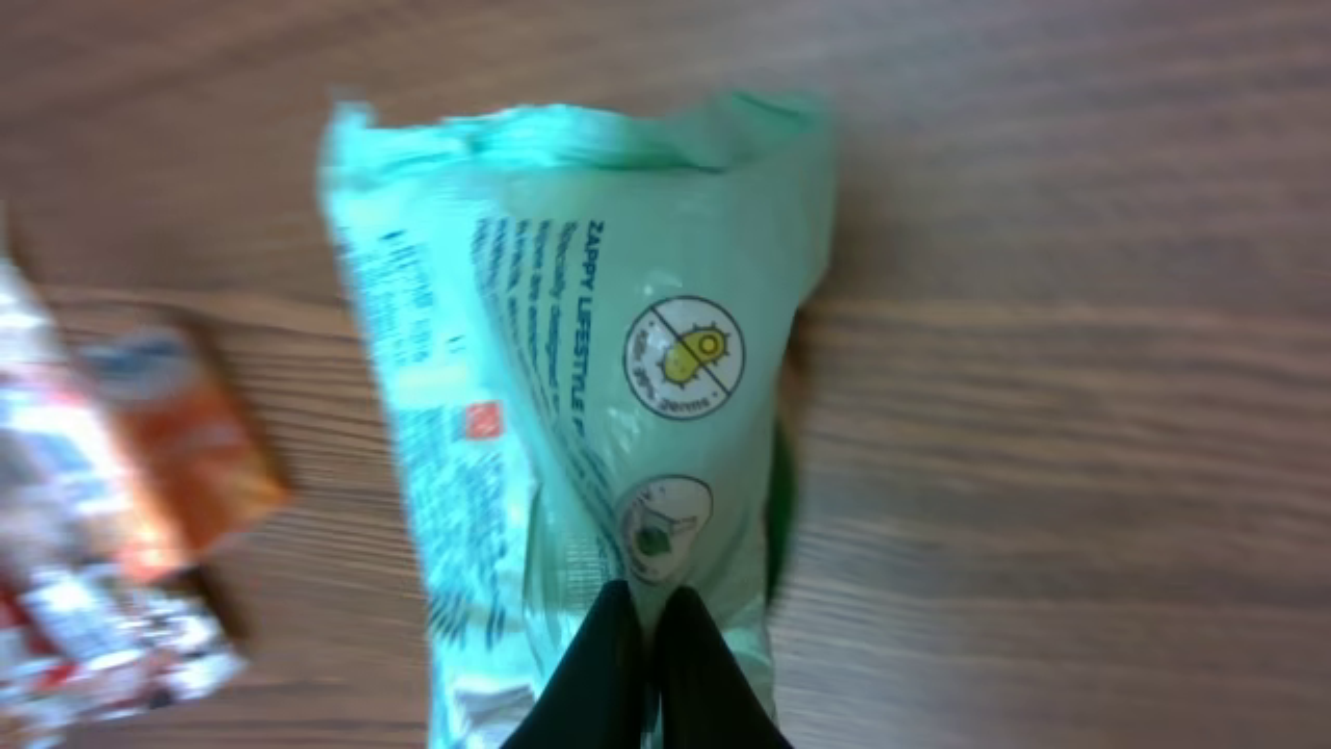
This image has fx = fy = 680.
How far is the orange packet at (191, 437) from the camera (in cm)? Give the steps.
Actual span ≈ 7.5 cm
Edges: (129, 333), (245, 528)
Span in the image = √((245 − 129)² + (528 − 333)²) = 227 px
Distance = focal length × actual span ÷ span in the image = 680 × 7.5 ÷ 227 = 22.5 cm
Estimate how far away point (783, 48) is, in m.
0.176
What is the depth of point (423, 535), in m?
0.231
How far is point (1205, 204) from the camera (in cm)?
16.4
